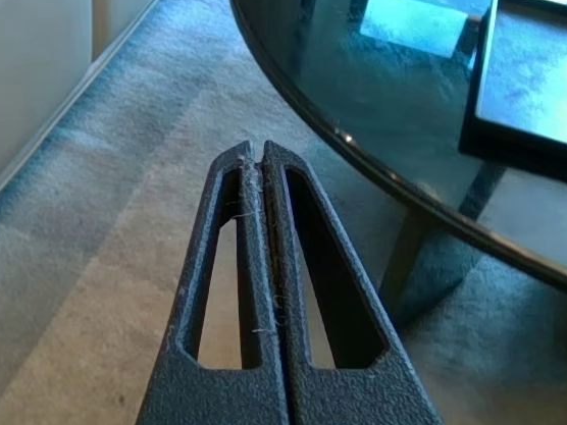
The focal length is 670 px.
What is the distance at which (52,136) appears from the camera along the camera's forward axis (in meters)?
1.165

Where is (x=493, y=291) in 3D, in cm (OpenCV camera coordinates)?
(31.0, 12.1, 105.9)

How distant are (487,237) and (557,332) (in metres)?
0.570

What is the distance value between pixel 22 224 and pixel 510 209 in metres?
0.749

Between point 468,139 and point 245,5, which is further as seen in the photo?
point 245,5

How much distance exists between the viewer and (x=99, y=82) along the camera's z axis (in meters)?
1.273

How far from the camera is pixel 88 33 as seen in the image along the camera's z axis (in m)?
1.022

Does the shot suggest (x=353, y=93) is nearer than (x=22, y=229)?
Yes

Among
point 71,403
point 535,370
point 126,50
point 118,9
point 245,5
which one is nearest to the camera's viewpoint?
point 245,5

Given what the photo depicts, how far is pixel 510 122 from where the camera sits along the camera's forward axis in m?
0.612

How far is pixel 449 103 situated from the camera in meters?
0.636

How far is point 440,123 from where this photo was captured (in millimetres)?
613

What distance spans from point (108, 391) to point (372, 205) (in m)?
0.520

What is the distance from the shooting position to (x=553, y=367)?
38.68 inches

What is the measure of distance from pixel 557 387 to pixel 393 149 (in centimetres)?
55.1

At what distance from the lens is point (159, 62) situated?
1.333 m

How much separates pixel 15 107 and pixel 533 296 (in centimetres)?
80.3

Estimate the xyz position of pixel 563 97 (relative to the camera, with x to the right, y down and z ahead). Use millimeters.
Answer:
(254, -106, 650)

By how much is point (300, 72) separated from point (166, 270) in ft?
1.523

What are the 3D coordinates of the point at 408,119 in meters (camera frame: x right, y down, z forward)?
(0.108, -0.082, 0.612)

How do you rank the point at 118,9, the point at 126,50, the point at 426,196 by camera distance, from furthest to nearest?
the point at 126,50 → the point at 118,9 → the point at 426,196

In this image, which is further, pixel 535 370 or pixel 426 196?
pixel 535 370

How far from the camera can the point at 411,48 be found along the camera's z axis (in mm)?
692
